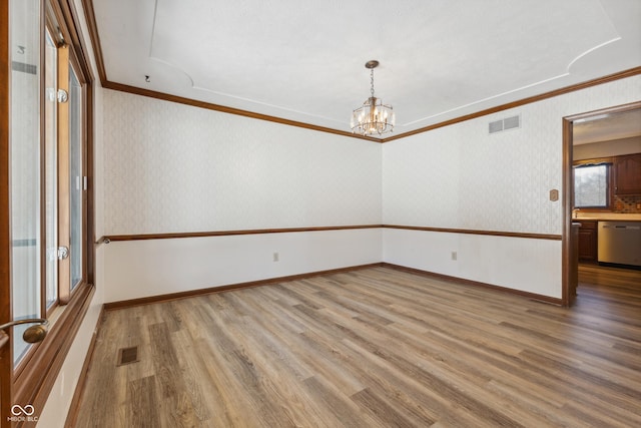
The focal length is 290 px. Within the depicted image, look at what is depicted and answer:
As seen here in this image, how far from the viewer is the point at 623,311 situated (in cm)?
318

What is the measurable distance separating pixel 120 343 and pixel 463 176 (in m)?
4.72

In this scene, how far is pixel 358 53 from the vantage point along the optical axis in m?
2.68

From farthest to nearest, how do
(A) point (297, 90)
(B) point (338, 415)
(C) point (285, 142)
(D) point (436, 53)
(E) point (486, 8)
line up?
1. (C) point (285, 142)
2. (A) point (297, 90)
3. (D) point (436, 53)
4. (E) point (486, 8)
5. (B) point (338, 415)

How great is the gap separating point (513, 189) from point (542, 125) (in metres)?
0.85

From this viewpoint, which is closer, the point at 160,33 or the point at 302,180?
the point at 160,33

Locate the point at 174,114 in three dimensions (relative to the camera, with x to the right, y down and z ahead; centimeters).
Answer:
(-185, -126, 364)

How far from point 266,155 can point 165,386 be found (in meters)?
3.20

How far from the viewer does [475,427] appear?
1523mm

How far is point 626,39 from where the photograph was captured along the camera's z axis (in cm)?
243

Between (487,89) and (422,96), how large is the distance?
742 mm

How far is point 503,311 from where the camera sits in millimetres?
3215

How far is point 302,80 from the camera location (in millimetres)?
3230

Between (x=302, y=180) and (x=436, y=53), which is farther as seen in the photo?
(x=302, y=180)

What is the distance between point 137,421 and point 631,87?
508 cm

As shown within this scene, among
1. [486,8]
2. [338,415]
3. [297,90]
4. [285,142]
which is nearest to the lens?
[338,415]

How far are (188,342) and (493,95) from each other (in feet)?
14.4

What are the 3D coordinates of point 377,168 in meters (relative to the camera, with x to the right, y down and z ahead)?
(1.13, -0.90, 5.75)

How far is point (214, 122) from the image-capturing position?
12.9ft

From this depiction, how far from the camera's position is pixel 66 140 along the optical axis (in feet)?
5.92

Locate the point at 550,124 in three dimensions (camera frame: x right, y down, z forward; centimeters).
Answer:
(282, -110, 353)

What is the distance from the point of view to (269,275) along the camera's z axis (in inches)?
173
